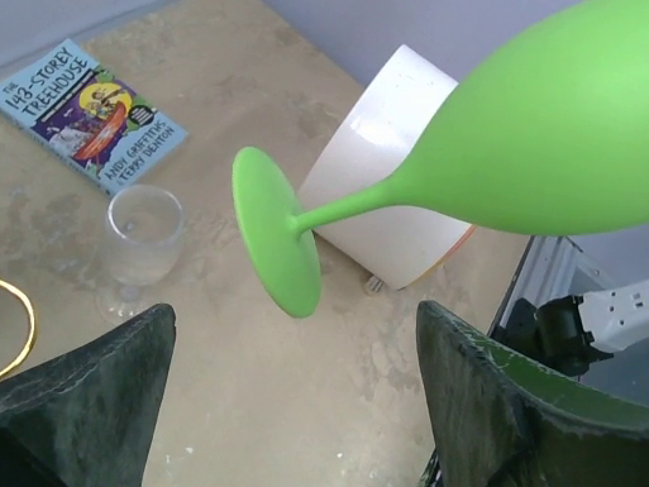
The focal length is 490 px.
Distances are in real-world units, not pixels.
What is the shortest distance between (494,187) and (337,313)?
0.485m

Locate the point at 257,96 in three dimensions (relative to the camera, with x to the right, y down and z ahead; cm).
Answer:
(-10.4, -22.7, 75.3)

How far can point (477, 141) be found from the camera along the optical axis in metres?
0.162

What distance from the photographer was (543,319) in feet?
2.048

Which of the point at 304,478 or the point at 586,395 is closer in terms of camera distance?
the point at 586,395

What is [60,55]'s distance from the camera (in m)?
0.612

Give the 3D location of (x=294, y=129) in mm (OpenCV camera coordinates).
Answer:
(-47, -175, 753)

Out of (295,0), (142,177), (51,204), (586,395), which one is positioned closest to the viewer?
(586,395)

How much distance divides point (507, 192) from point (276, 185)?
95 millimetres

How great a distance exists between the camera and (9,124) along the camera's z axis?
570mm

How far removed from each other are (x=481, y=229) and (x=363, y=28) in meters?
0.398

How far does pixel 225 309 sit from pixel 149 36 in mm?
439

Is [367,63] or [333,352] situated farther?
[367,63]

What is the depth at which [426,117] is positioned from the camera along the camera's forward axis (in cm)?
49.2

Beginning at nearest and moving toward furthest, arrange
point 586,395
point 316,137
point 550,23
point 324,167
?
point 586,395, point 550,23, point 324,167, point 316,137

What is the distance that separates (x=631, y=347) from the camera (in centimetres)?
82.7

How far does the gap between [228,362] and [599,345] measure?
0.424 metres

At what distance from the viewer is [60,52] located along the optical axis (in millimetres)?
613

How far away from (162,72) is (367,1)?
357 millimetres

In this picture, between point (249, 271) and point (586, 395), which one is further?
point (249, 271)

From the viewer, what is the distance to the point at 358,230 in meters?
0.545

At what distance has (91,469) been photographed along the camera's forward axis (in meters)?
0.093

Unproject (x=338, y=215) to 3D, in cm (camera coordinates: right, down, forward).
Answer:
(0.5, -1.1, 19.3)
